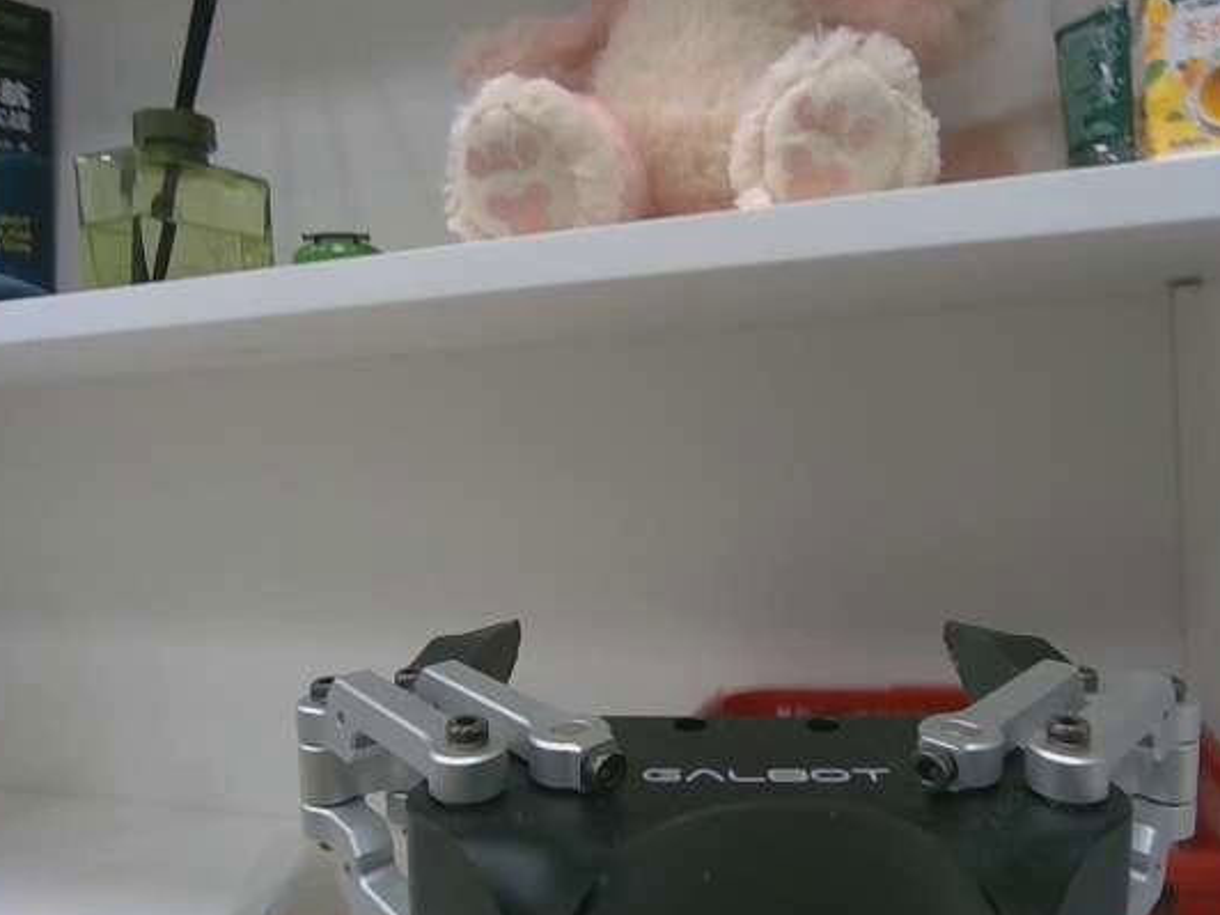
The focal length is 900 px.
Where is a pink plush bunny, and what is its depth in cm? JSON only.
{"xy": [764, 24], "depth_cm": 38.6}
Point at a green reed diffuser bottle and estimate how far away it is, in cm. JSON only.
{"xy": [163, 214], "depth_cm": 47.8}
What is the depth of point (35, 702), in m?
0.72
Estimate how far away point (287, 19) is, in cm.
61.2
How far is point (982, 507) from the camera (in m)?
0.50
